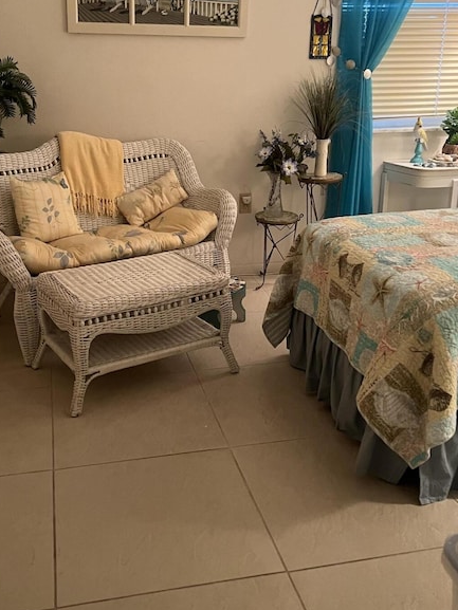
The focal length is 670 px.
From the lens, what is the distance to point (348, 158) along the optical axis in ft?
13.5

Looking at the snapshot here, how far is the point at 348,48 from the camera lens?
157 inches

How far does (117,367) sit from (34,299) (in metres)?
0.54

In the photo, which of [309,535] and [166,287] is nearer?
[309,535]

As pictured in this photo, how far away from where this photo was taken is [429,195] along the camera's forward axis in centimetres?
447

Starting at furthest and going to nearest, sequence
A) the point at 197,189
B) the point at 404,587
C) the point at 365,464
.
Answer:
the point at 197,189 → the point at 365,464 → the point at 404,587

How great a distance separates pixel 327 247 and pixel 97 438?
1.14 metres

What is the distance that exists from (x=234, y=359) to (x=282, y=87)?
1868 millimetres

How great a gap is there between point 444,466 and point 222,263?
4.89ft

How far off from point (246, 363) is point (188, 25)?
1951mm

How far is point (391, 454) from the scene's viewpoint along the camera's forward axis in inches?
88.1

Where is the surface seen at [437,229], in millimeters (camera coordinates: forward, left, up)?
(2690, -826, 299)

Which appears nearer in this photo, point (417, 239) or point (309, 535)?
point (309, 535)

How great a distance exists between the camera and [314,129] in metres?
3.96

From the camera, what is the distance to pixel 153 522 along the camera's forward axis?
2073 mm

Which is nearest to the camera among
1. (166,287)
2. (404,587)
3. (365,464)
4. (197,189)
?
(404,587)

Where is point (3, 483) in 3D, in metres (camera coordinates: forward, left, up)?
(2.23, 0.75, -0.59)

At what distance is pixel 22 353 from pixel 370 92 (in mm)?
2559

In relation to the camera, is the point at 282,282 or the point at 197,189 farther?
the point at 197,189

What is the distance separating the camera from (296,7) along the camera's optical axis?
152 inches

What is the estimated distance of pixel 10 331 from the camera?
3.38 meters

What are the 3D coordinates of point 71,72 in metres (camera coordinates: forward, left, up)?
(3.63, 0.87, 1.28)

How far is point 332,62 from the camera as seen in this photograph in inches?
158
